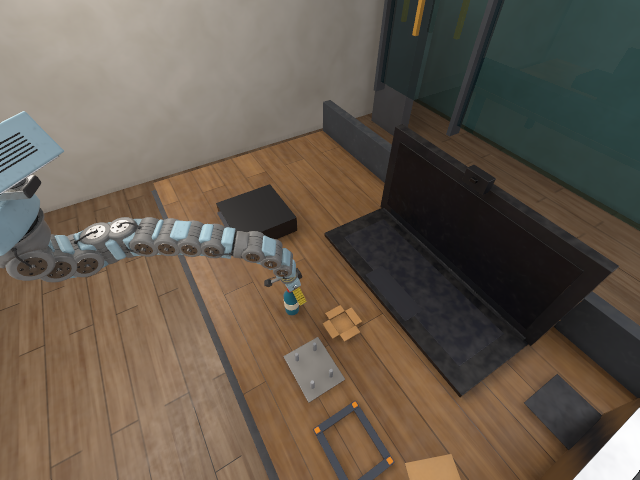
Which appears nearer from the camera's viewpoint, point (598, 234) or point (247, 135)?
point (598, 234)

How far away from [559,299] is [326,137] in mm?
1774

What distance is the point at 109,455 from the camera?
170.0 cm

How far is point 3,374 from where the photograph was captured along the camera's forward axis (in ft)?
6.471

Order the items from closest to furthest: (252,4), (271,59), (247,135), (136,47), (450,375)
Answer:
(450,375), (136,47), (252,4), (271,59), (247,135)

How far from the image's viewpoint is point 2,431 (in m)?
1.771

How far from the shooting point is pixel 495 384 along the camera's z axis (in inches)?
48.81

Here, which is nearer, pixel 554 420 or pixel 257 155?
pixel 554 420

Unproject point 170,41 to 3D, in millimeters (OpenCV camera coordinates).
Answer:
(-1172, -1557, 2590)

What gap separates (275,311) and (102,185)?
2.525 m

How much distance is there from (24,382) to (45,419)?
0.305 metres

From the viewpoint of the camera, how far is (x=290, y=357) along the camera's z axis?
4.256 feet

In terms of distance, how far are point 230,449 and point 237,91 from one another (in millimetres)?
2874

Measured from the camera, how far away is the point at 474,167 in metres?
1.202

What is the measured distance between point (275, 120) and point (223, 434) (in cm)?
291.1

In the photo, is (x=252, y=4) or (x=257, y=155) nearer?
(x=257, y=155)

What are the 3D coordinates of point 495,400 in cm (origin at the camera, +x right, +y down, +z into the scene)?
(63.9, 58.4, 120.2)

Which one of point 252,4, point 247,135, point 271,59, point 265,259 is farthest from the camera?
point 247,135

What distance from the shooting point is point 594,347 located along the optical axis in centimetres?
127.8

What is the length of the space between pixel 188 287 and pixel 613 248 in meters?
3.348

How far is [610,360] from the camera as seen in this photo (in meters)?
1.243

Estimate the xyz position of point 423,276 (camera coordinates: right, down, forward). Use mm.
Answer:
(481, 170, 1535)

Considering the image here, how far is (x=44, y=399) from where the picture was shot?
1.880 meters
